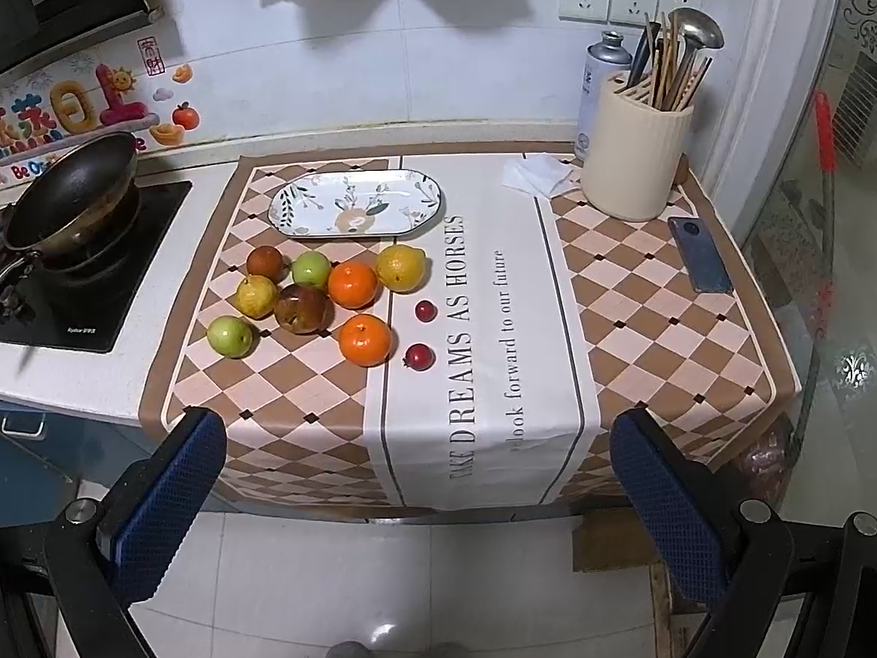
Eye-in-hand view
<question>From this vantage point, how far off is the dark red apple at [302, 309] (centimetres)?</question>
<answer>Looks like 56.5 cm.</answer>
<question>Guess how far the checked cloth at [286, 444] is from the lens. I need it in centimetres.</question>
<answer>Roughly 52.2 cm.</answer>
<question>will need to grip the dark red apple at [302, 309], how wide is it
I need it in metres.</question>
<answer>Just about 0.066 m.</answer>
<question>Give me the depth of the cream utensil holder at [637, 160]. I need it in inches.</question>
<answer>24.3 in.</answer>
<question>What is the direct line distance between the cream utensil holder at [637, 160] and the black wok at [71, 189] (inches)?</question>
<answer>Estimated: 40.8 in.</answer>
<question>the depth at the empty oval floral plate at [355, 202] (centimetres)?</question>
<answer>75.5 cm or so.</answer>
